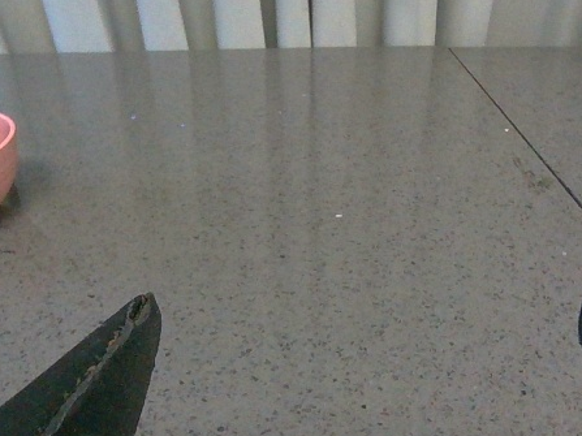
Is it the case that the spot at (469,266) is closer to the camera than the spot at (33,56)? Write 1 for yes and 0 for no.
1
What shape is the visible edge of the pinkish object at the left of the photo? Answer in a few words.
Curved and rounded
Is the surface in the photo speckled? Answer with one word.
Yes
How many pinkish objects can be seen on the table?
There is one pinkish object on the table.
